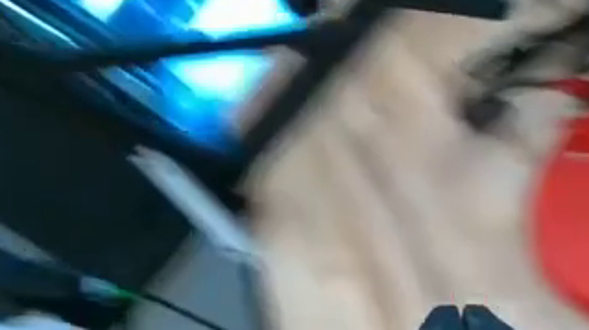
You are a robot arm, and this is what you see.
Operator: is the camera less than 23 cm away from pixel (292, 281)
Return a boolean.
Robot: false
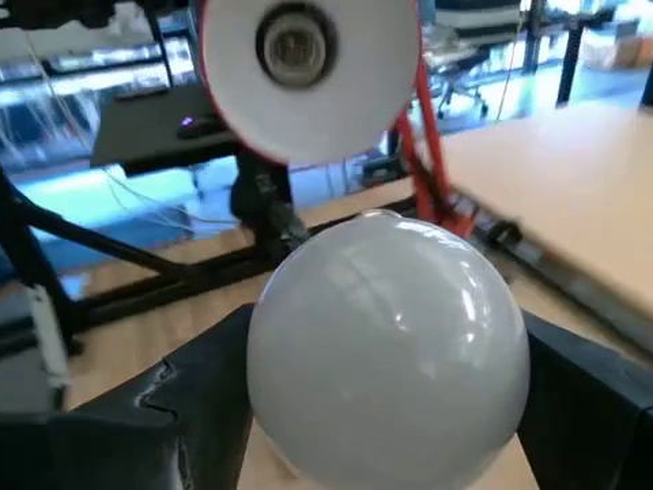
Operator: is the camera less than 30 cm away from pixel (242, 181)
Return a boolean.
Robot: false
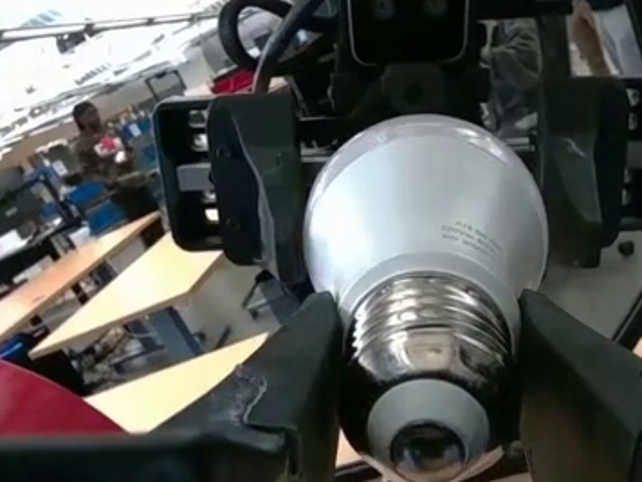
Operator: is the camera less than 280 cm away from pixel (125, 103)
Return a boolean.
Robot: false
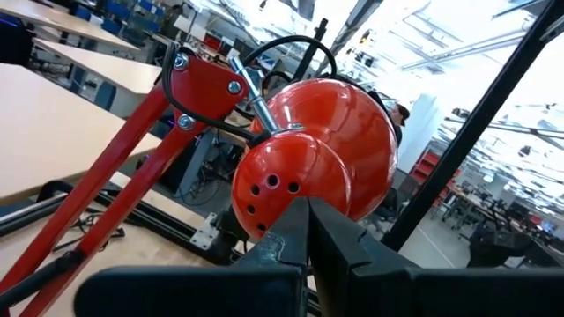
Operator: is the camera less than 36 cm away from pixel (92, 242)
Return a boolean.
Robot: true
